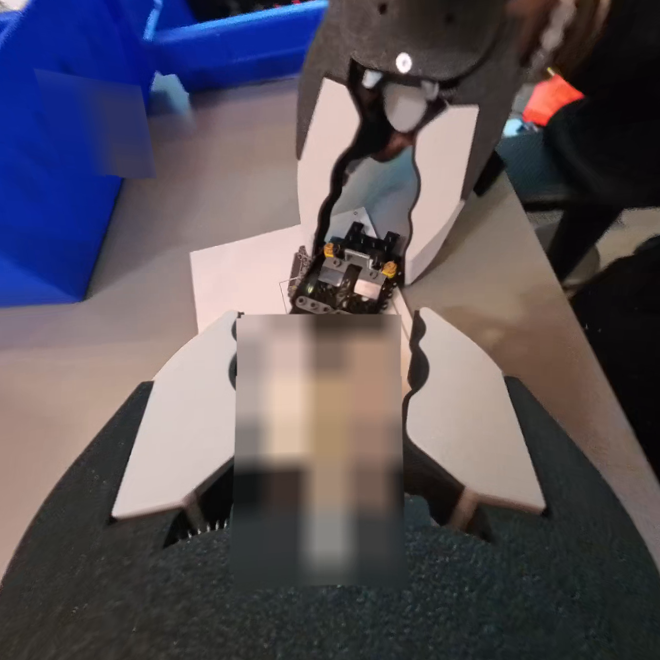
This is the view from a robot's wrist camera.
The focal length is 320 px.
1. Where along the depth axis is pixel 305,300, counting from the camera? No need to be exact. Reply in plain English.
The estimated depth of pixel 305,300 from the camera is 0.19 m.
2. Tell me the distance between the camera and pixel 496,502. No need to be exact. Reply in plain English.
The camera is separated from pixel 496,502 by 0.06 m.
3. is the camera less than 0.09 m away from pixel 350,7
(yes/no)
no
4. Give the depth of pixel 228,58 relative to the camera. No need to be exact. Reply in plain English.
Measured from the camera, pixel 228,58 is 0.28 m away.
5. how far away is pixel 468,510 from the camera in this shot
No need to be exact. Reply in plain English.
Measured from the camera, pixel 468,510 is 0.06 m away.
6. What's the camera depth reading for pixel 120,4? No need to be exact. Reply in plain English.
Pixel 120,4 lies at roughly 0.26 m from the camera.
7. I'd like the distance from the camera to pixel 272,230. No need to be exact. Reply in plain English.
The range from the camera to pixel 272,230 is 0.23 m.
